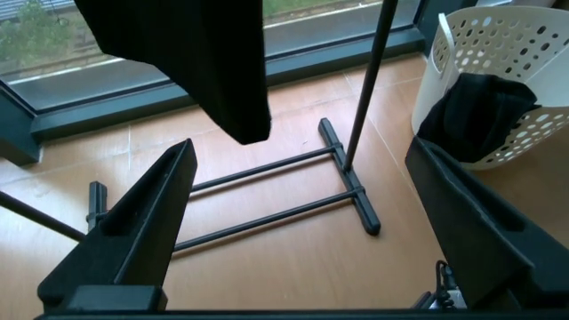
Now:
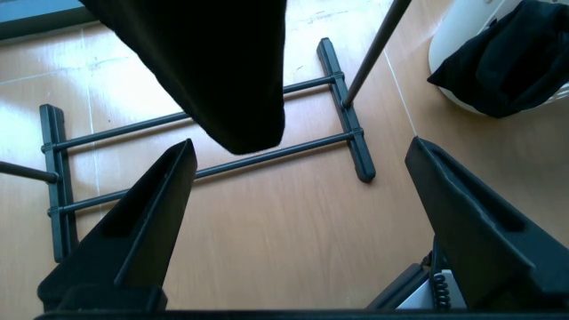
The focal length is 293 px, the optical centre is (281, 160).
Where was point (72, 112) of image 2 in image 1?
[114, 188]
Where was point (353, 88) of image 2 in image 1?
[350, 150]
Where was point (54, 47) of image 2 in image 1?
[106, 139]
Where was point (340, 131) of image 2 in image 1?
[344, 190]
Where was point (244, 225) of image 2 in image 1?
[263, 281]
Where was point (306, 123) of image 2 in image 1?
[314, 186]
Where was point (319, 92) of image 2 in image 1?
[323, 160]
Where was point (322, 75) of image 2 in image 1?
[324, 146]
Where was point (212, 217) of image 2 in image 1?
[233, 274]
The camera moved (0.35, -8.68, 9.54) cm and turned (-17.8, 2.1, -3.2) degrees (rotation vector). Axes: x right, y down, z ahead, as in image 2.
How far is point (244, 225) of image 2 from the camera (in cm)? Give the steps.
Same point in image 1: (263, 281)
Lens distortion: small
With the camera's turn undone = (263, 281) rotated by (17.8, -2.1, 3.2) degrees = (250, 183)
Shift in y = 183 − 225 = -42 px
Pixels from centre = 183 − 160 = 23 px
Depth = (focal length × move down − pixels from centre × move ahead) ÷ shift = (293 × (-8.68) − 23 × 9.54) ÷ (-42) = (-2543.24 − 219.42) ÷ (-42) = -2762.66 ÷ (-42) = 65.8 cm
